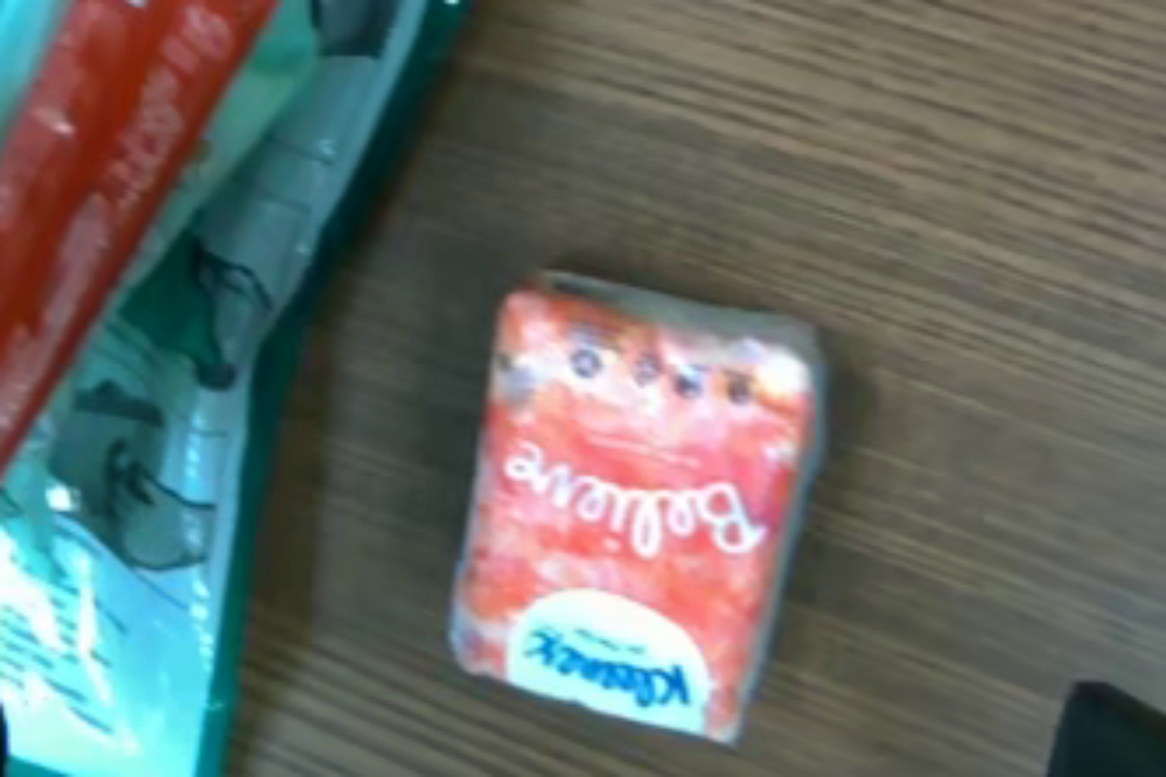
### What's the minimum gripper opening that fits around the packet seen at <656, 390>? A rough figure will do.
~6 centimetres

